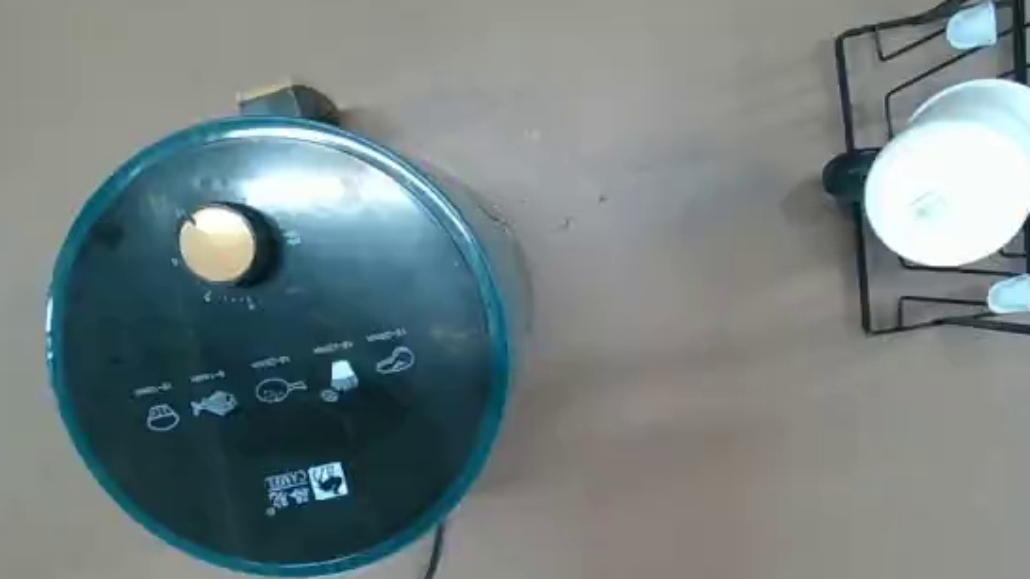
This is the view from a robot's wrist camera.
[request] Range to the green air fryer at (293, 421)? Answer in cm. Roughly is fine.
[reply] About 33 centimetres.
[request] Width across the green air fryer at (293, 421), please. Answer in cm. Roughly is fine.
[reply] About 21 centimetres.
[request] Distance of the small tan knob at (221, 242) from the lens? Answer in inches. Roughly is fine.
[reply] About 12 inches.
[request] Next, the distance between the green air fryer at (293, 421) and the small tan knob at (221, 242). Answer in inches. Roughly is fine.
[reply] About 3 inches.
